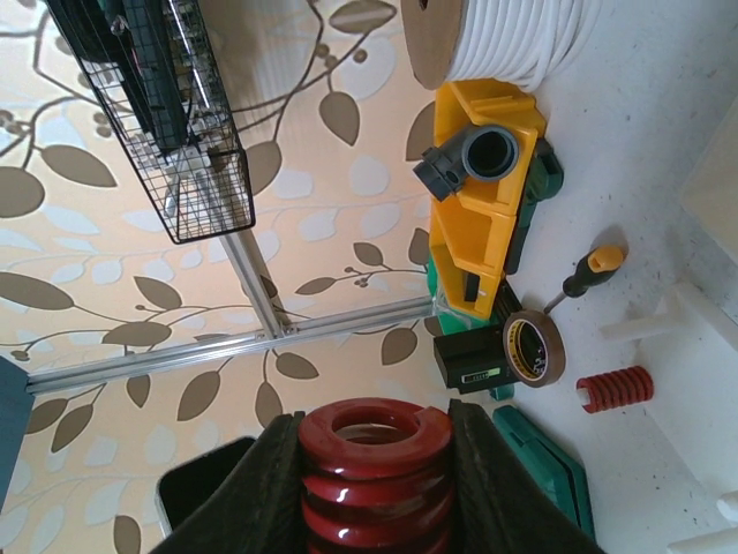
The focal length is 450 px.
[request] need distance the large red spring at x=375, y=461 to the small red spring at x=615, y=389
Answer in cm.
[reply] Looks like 35.4 centimeters.
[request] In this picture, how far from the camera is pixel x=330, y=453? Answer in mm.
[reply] Maybe 78 millimeters.
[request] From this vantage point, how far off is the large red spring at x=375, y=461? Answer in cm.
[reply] Estimated at 7.6 centimeters.
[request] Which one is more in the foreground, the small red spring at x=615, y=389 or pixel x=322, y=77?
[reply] The small red spring at x=615, y=389, it seems.
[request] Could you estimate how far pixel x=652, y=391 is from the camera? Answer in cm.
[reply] Roughly 36.0 centimeters.
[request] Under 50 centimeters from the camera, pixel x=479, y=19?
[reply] Yes.
